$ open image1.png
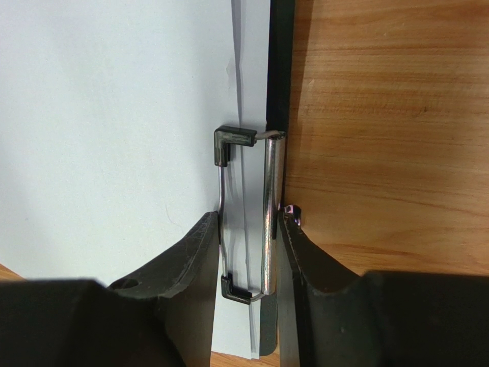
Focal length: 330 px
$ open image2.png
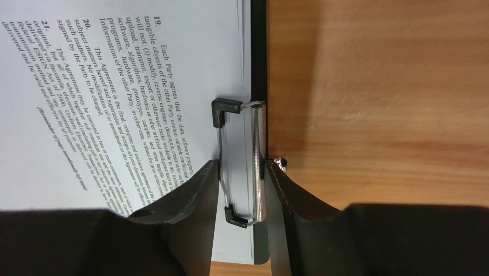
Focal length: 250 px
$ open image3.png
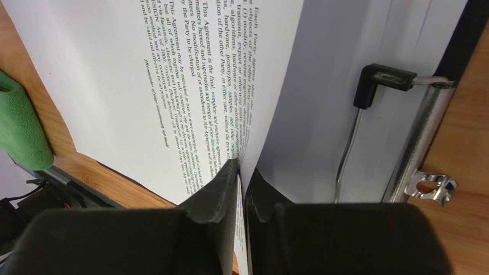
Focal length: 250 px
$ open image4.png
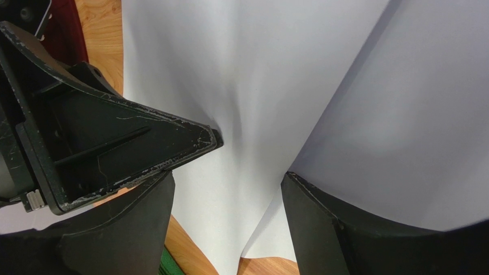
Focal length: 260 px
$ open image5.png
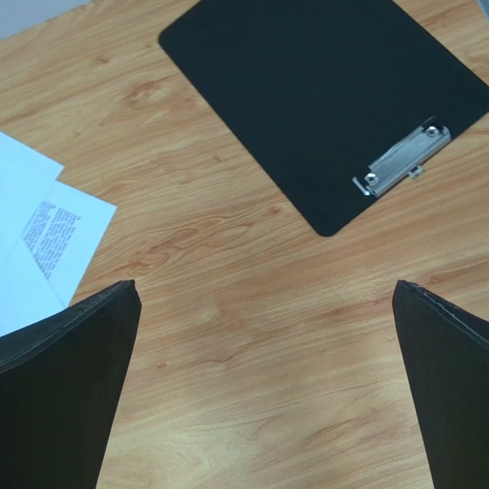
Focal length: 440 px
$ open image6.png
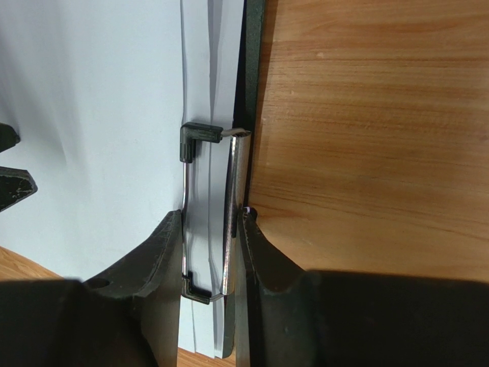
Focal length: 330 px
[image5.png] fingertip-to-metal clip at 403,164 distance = 306 mm
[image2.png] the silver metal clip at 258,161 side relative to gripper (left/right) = right
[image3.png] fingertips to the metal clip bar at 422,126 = 92 mm
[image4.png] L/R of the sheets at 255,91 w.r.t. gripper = right
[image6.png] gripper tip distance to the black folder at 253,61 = 70 mm
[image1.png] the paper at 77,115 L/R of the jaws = left
